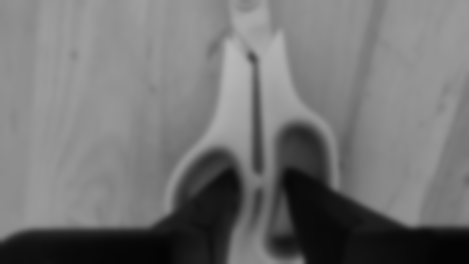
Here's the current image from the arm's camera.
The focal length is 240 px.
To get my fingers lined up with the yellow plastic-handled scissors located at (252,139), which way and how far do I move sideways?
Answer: left: 0.4 centimetres
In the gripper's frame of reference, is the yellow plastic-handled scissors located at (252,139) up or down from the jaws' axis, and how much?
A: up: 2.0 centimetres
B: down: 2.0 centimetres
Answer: A
